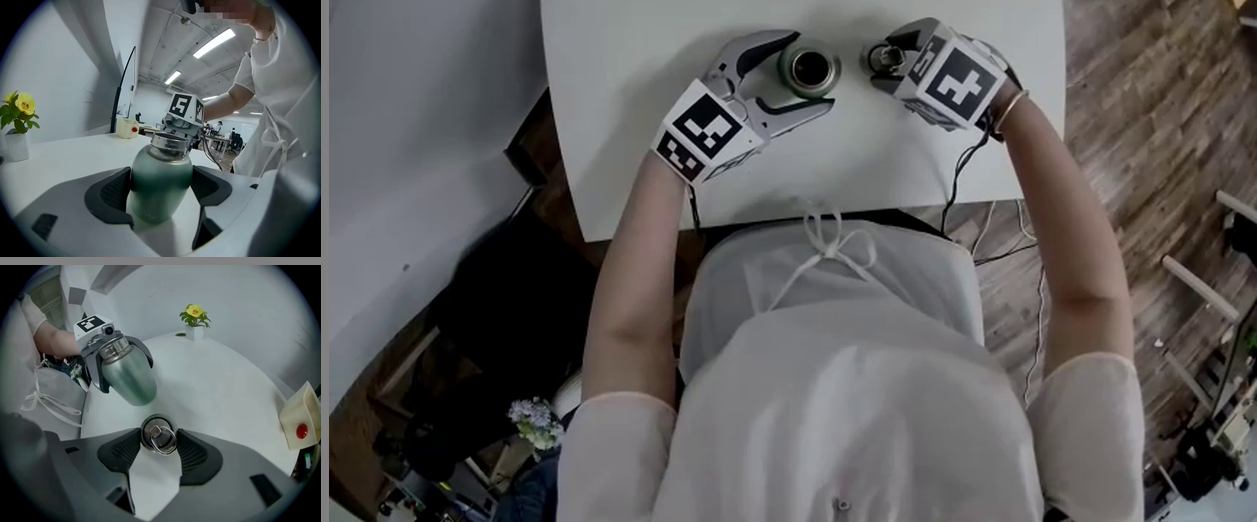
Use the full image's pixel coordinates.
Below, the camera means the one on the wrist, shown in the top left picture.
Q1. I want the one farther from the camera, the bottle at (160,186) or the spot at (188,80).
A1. the spot at (188,80)

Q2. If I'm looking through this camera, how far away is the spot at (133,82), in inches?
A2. about 57.1 inches

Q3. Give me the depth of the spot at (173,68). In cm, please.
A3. about 298.6 centimeters

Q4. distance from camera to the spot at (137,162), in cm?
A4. about 8.9 centimeters

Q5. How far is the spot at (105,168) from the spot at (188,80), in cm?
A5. about 489.7 centimeters

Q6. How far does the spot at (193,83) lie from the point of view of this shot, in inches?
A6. about 149.4 inches

